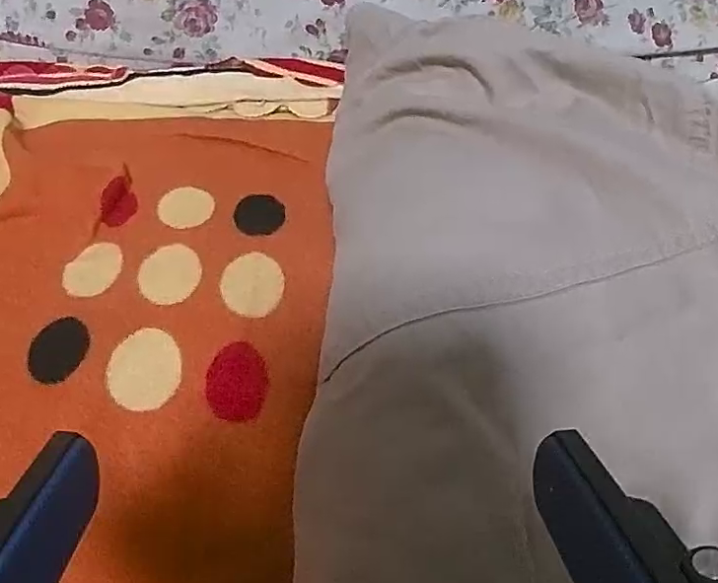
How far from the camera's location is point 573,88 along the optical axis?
0.23 meters

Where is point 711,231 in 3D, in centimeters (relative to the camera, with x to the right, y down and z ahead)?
(12.6, -2.0, 18.9)

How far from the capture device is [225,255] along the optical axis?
273mm

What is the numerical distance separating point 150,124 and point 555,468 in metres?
0.34

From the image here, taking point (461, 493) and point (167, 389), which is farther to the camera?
point (167, 389)

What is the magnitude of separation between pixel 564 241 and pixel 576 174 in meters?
0.03

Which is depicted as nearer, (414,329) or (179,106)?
(414,329)

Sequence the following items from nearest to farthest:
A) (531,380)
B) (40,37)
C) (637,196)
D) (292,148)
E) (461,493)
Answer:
1. (461,493)
2. (531,380)
3. (637,196)
4. (292,148)
5. (40,37)

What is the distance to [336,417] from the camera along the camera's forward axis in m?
0.16

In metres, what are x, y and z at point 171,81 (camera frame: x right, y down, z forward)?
(-0.130, -0.147, 0.393)

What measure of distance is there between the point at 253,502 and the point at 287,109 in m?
0.27

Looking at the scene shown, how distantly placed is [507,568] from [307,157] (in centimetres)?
26.4

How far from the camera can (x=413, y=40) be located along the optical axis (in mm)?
257

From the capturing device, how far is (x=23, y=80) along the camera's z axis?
1.295 feet

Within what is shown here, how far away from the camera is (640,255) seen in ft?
0.61

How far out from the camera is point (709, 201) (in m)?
0.20

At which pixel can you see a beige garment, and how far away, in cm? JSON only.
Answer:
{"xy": [553, 337], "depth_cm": 16.9}

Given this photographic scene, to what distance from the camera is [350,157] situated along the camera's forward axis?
25.5cm
